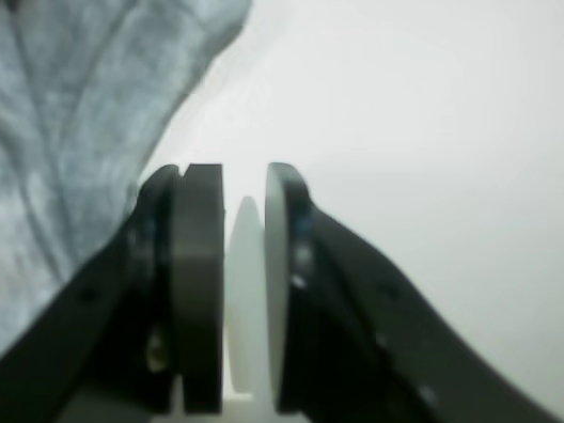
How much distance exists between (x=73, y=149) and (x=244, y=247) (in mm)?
43

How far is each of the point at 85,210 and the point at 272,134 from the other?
46mm

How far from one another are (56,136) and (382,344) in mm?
87

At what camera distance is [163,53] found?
5.00 inches

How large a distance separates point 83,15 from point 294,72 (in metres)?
0.048

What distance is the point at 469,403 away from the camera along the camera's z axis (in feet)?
0.203

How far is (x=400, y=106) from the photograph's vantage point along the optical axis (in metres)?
0.148

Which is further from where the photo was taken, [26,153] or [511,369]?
[511,369]

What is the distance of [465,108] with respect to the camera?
0.152 metres

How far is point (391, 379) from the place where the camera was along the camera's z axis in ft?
0.218

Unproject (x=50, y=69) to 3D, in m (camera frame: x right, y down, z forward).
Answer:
(-0.049, -0.030, 0.124)

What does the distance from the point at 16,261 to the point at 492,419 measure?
0.099m

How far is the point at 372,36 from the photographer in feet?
0.472

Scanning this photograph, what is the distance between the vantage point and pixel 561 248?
0.540 feet

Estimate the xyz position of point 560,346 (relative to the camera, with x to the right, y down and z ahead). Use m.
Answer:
(0.080, 0.039, 0.168)

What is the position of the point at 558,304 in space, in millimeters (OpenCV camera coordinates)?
(79, 27, 166)

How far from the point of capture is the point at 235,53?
136mm

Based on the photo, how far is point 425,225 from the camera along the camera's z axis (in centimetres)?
15.3
